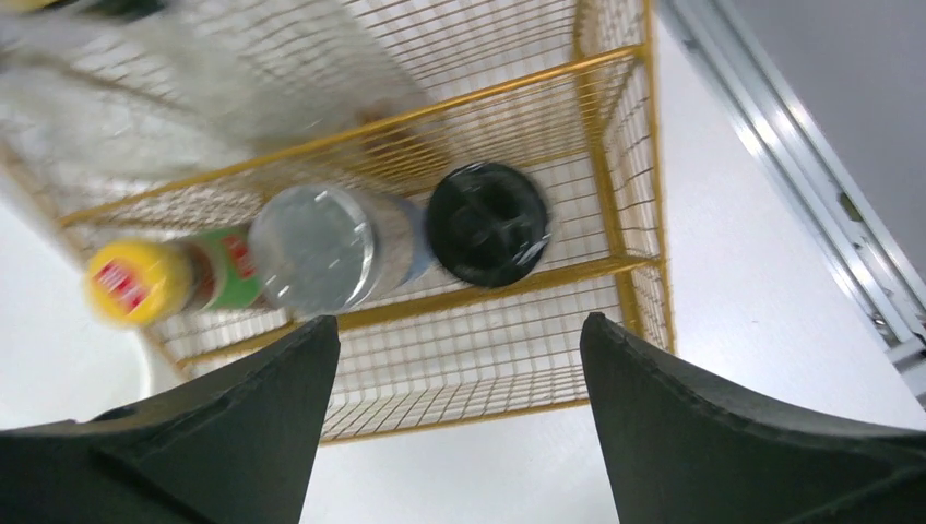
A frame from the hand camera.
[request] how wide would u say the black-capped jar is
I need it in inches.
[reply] 2.4 inches.
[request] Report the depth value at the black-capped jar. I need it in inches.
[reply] 8.7 inches.
